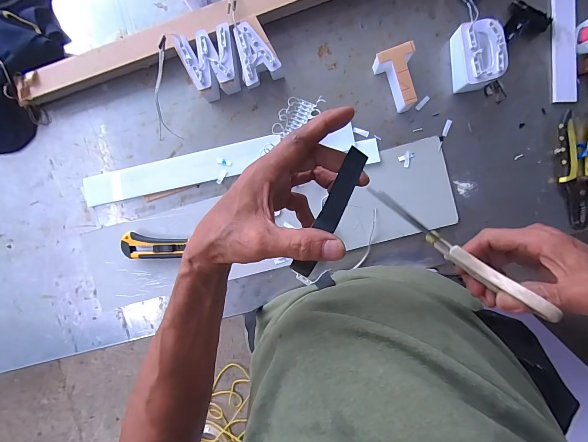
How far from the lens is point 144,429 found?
273mm

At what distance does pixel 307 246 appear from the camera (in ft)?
0.743

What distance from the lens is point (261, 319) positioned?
1.604ft

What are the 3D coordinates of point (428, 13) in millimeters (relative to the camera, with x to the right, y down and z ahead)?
(206, -317, 472)

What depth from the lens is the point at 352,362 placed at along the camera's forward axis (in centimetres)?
25.8

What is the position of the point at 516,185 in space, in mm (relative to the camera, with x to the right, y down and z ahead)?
(344, -55, 478)

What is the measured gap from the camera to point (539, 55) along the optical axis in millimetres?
460

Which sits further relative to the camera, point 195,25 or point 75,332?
point 75,332

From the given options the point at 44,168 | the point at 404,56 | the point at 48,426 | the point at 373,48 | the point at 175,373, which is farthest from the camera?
the point at 48,426

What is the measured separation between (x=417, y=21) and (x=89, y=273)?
2.204 feet

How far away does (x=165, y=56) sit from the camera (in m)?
0.456

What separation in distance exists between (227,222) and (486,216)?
42.3 centimetres

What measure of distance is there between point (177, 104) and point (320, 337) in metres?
0.421

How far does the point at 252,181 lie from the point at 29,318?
57.3 centimetres

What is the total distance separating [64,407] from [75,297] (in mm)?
1270

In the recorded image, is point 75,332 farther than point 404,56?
Yes

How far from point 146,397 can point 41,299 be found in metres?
0.414

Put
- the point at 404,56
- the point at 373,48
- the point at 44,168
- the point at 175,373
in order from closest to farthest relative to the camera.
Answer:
the point at 175,373 < the point at 404,56 < the point at 373,48 < the point at 44,168

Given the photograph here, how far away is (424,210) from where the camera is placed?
0.480 metres

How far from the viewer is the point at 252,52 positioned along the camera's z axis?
44.8cm

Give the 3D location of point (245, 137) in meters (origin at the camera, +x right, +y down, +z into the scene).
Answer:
(-0.079, -0.136, 0.502)

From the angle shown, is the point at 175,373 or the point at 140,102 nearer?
the point at 175,373

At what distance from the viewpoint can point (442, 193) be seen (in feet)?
1.574
